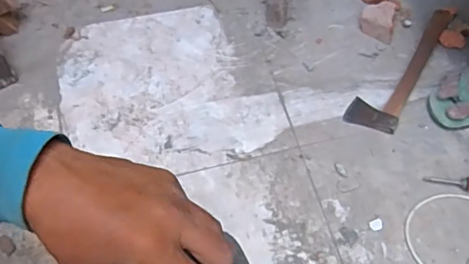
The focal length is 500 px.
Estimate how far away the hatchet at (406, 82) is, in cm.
99.9
